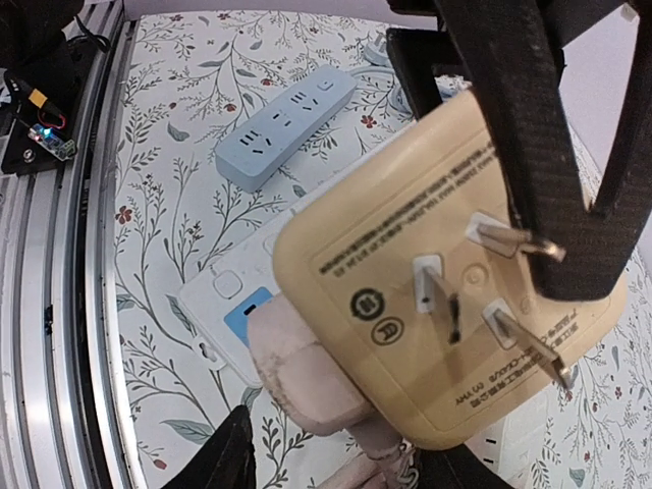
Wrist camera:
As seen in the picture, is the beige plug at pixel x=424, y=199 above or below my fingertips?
above
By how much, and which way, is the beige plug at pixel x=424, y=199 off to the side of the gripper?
1.3 centimetres to the right
